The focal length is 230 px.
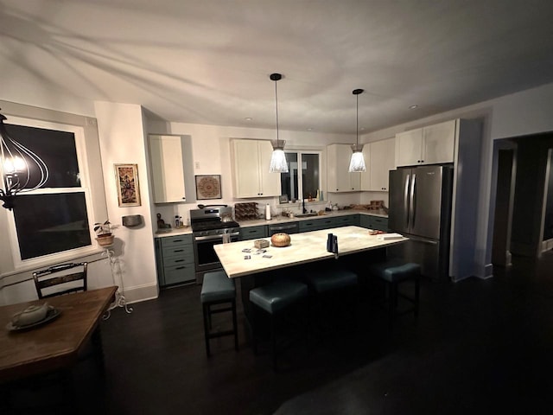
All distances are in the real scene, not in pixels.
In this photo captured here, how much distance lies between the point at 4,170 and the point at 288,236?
2463 millimetres

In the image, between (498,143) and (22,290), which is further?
(498,143)

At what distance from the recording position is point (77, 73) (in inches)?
84.1

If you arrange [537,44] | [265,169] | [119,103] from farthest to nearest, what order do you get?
[265,169]
[119,103]
[537,44]

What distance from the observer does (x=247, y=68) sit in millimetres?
2113

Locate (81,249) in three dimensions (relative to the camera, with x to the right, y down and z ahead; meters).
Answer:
(-2.40, 0.52, 2.80)

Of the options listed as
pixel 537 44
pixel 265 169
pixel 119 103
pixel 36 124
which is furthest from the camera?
pixel 265 169

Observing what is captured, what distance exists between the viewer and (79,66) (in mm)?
2014

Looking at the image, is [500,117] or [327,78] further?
[500,117]

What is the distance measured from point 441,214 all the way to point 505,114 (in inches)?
62.3

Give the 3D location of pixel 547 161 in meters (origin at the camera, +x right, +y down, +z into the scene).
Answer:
(4.84, -0.83, 4.06)

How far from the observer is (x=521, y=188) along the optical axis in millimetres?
4426

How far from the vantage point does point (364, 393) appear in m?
1.68

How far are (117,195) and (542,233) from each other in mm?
7250

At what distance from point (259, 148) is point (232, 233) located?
65.8 inches

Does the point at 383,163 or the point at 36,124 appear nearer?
the point at 36,124

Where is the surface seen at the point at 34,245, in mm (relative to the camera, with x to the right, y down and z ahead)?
(-2561, 406, 2400)

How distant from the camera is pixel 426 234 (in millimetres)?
3434

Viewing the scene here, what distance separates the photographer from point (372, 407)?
1.58 meters

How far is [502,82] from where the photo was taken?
264 centimetres

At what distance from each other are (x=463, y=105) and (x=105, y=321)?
5713 millimetres

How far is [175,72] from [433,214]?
372cm

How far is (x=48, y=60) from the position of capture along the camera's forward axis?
6.35 ft
